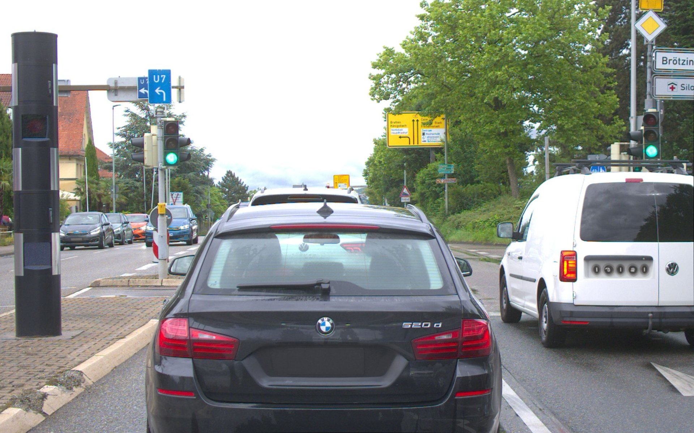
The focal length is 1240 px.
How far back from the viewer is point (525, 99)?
52.1 meters

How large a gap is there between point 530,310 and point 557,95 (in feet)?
133

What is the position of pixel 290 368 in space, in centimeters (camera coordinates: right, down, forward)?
(-25, 71, 566)

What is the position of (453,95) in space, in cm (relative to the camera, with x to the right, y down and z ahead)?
(483, -515, 5508)

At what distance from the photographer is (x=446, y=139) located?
70307mm

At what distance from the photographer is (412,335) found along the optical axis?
18.2 ft

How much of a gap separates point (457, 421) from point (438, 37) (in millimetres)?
50646

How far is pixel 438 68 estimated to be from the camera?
55.2 m

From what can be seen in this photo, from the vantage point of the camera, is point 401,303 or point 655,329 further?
point 655,329

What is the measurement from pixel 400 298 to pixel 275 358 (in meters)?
0.63

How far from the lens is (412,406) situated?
561 centimetres

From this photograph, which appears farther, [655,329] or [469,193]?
[469,193]

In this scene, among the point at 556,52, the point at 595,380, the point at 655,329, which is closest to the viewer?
the point at 595,380

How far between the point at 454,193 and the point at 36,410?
5777 centimetres

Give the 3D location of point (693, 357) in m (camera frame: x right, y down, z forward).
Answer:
(3.41, 1.41, 12.11)

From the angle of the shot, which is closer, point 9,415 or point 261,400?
point 261,400

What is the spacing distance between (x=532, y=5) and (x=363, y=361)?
49.4 meters

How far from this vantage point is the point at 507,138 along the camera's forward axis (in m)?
55.6

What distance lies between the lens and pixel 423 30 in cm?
5545

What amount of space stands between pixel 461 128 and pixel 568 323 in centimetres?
5868

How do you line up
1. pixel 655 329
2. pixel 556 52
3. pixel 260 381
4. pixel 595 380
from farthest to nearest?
pixel 556 52, pixel 655 329, pixel 595 380, pixel 260 381

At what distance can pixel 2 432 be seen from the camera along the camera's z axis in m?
7.44

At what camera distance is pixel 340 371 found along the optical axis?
5.62 m
